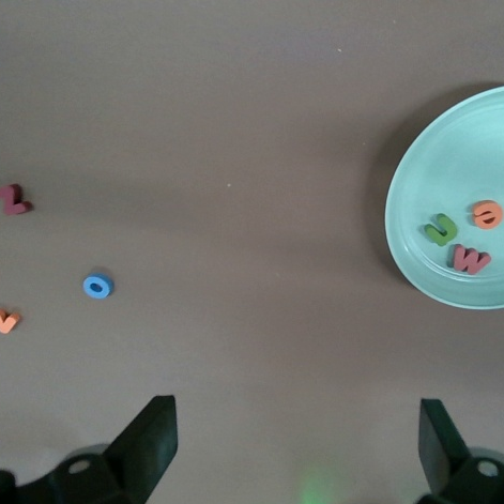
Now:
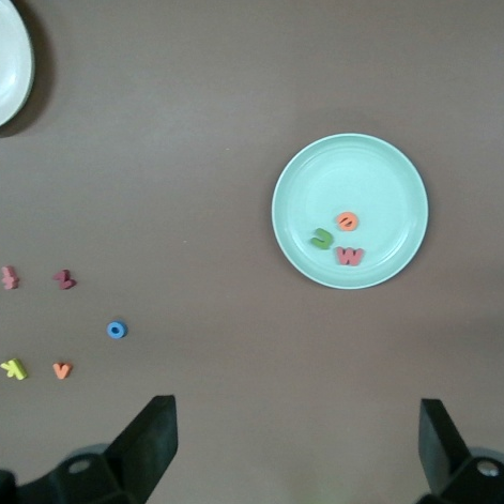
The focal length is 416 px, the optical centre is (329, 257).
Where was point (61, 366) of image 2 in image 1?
[4, 317]
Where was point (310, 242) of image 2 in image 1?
[423, 229]
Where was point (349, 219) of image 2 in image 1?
[492, 214]
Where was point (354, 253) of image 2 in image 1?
[479, 258]
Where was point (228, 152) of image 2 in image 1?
[338, 57]
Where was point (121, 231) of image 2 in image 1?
[122, 146]
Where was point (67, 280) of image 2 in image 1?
[19, 203]
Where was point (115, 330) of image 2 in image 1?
[95, 287]
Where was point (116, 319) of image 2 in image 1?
[98, 272]
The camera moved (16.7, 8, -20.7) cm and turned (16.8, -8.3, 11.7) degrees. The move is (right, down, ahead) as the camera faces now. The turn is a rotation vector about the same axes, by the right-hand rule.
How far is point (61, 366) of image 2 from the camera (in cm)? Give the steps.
Match in image 1: (4, 317)
Lens distortion: small
Without the rotation = (4, 317) rotated by (-16.8, 8.3, -11.7) degrees = (94, 500)
Parallax in y = 500 - 366 = 134 px
Pixels from centre = 500 - 257 = 243 px
Depth = (focal length * move down - pixels from centre * move ahead) / parallax = (416 * 8 - 243 * (-20.7)) / 134 = (3328 - (-5030.1)) / 134 = 8358.1 / 134 = 62.4 cm
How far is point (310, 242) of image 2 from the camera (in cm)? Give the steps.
Match in image 1: (423, 229)
Lens distortion: small
Without the rotation = (423, 229) rotated by (-16.8, 8.3, -11.7) degrees = (496, 327)
Parallax in x = 496 - 310 = 186 px
Pixels from centre = 496 - 329 = 167 px
Depth = (focal length * move right - pixels from centre * move ahead) / parallax = (416 * 16.7 - 167 * (-20.7)) / 186 = (6947.2 - (-3456.9)) / 186 = 10404.1 / 186 = 55.9 cm
